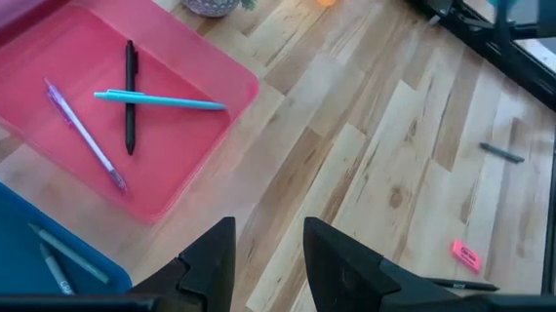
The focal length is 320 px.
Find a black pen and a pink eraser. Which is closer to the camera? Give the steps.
Black pen: pixel (132, 54), depth ≈ 36.6 cm
Pink eraser: pixel (463, 253), depth ≈ 41.5 cm
Compare the depths: 36.6 < 41.5
Closer: black pen
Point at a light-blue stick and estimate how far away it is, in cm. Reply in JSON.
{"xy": [125, 97], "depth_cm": 33.3}
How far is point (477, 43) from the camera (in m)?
0.597
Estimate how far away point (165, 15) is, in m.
0.329
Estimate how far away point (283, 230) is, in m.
0.354
